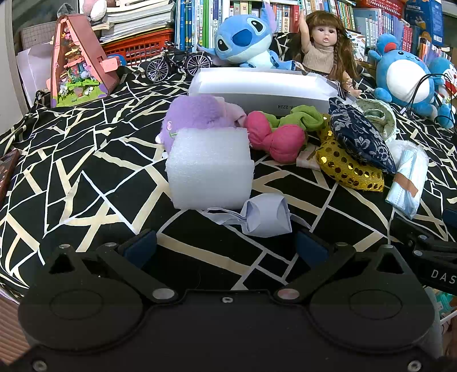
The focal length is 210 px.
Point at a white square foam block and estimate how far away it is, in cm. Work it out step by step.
Pixel: (210, 166)
Opposite edges: (165, 169), (254, 167)
Size in the image = sqrt((254 - 165)**2 + (169 - 167)**2) = 89 px
True size ~ 6.3 cm
Distance = focal length * true size / size in the image = 210 * 6.3 / 89 = 14.9 cm
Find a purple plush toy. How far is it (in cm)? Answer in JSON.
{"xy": [202, 111], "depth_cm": 20.0}
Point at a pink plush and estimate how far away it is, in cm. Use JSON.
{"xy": [283, 144], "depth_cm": 20.3}
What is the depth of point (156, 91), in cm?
42.2
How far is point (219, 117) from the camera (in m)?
0.21
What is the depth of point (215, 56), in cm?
49.2
